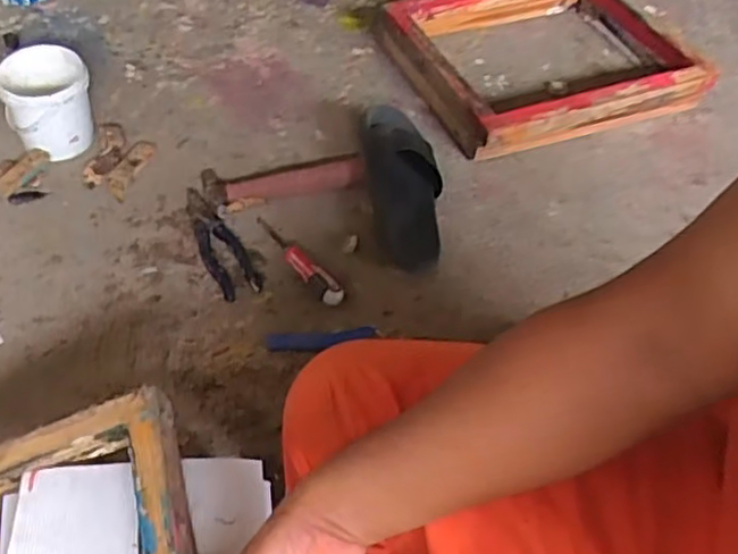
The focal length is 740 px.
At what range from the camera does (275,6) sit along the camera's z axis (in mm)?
1257

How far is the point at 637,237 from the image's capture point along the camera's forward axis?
105.0cm

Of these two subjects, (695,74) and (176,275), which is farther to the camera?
(695,74)

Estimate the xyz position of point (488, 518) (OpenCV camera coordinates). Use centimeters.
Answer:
(8.2, 16.8, 52.6)

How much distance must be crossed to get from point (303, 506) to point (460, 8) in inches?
37.97

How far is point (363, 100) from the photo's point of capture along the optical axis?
1161 mm

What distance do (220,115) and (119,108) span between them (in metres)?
0.15

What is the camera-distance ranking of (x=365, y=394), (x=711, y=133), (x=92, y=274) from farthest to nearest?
(x=711, y=133)
(x=92, y=274)
(x=365, y=394)

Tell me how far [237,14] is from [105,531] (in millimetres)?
920

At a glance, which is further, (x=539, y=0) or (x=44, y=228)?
(x=539, y=0)

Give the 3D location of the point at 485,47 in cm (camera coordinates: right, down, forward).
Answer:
(19.2, -38.6, 124.9)

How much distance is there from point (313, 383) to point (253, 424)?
0.20 metres

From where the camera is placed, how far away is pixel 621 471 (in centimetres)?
50.4

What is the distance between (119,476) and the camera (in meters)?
0.64

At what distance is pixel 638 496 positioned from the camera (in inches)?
19.70

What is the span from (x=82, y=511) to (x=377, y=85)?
30.93 inches

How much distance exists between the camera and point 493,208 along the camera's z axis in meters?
1.05

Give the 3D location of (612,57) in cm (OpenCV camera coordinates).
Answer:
(40.3, -36.8, 126.6)

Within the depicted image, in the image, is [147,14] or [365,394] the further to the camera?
[147,14]

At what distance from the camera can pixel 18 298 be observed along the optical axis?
2.854 feet

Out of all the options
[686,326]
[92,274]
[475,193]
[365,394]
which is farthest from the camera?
[475,193]

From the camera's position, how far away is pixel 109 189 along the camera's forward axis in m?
0.98

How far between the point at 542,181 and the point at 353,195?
0.29m
